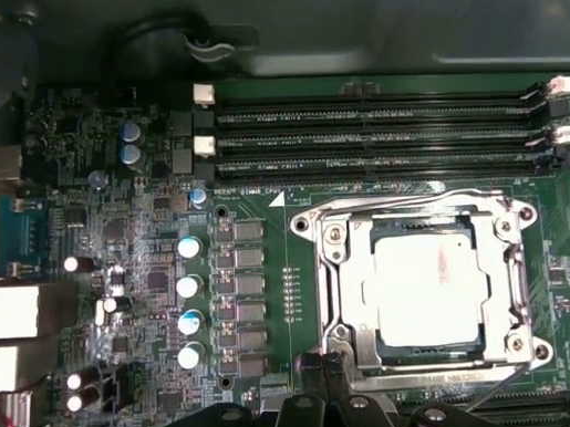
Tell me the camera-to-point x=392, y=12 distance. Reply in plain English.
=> The camera is 146 millimetres from point x=392, y=12.
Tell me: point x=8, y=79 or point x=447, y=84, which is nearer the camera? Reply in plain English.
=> I'd say point x=8, y=79.
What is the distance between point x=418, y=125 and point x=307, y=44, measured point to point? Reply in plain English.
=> Looks like 57 millimetres.
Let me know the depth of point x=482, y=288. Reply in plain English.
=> Close to 171 millimetres.
